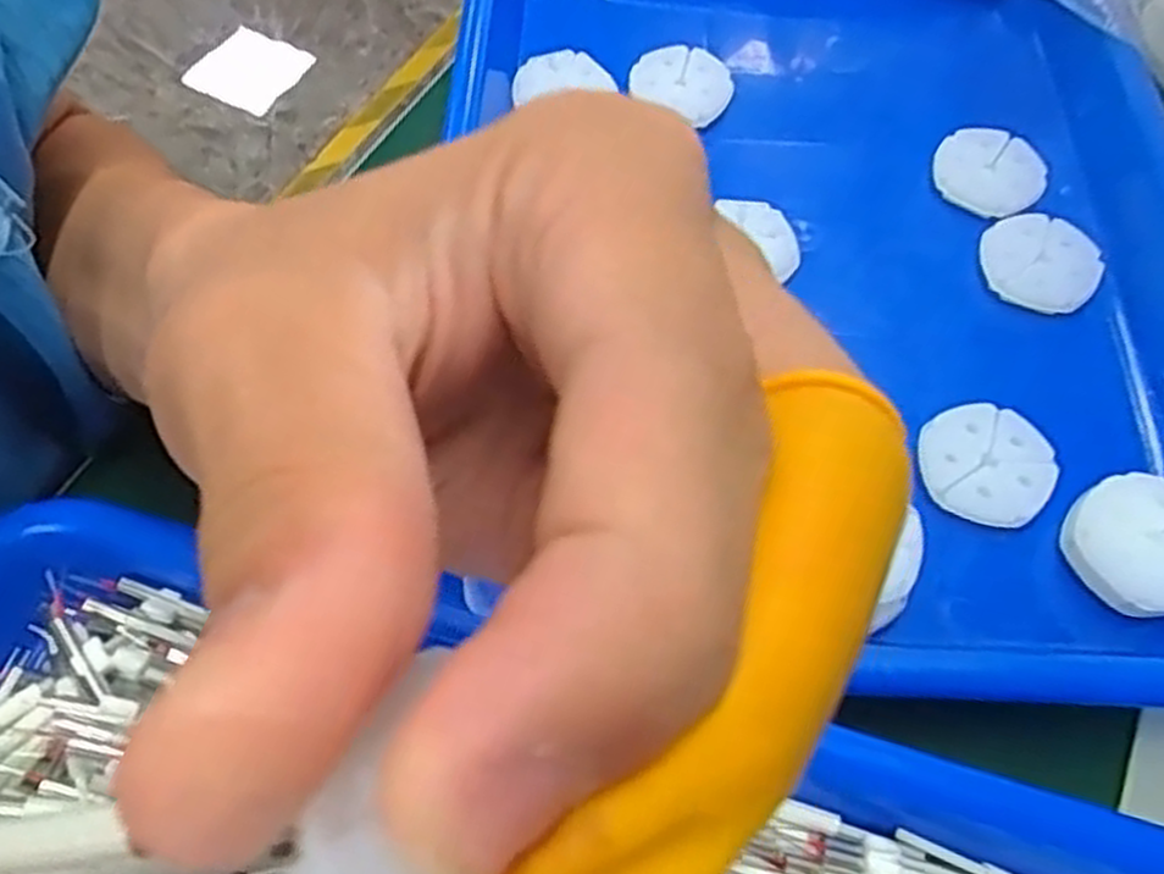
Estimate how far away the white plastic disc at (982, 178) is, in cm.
33.2
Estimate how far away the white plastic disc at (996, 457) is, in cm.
27.0
